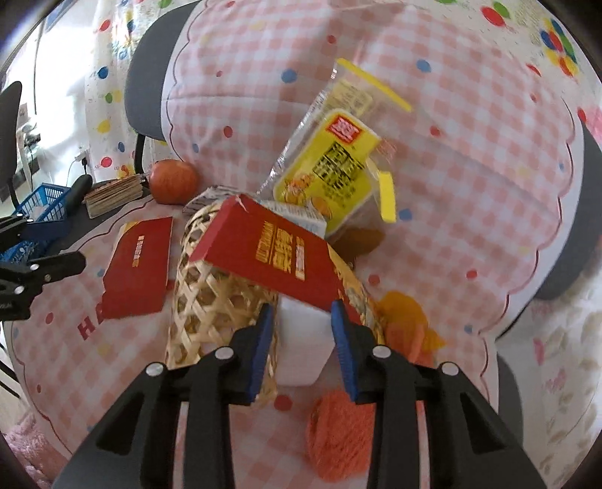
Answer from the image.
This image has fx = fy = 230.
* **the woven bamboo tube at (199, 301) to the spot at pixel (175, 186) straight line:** 25.3 cm
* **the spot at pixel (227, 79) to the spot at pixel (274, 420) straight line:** 34.1 cm
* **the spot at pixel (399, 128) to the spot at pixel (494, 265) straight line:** 19.1 cm
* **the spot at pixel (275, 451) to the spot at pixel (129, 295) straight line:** 18.7 cm
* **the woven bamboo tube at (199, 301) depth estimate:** 11.8 cm
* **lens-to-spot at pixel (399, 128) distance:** 18.1 cm
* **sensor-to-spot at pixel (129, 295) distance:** 17.6 cm
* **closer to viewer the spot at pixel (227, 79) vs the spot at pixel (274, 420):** The spot at pixel (274, 420)
